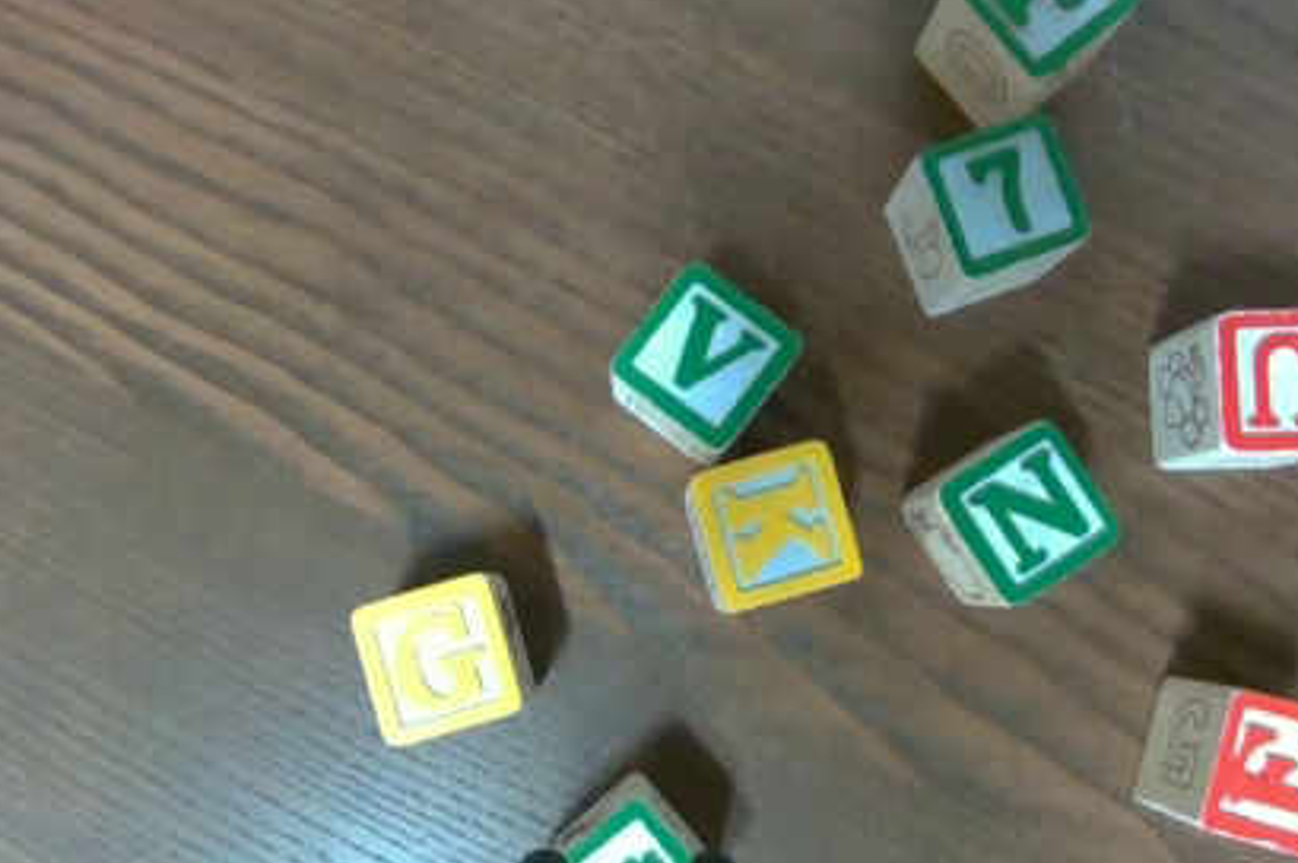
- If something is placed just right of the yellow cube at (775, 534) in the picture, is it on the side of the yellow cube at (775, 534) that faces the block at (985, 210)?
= yes
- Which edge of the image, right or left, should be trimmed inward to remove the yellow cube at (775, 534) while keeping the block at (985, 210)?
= left
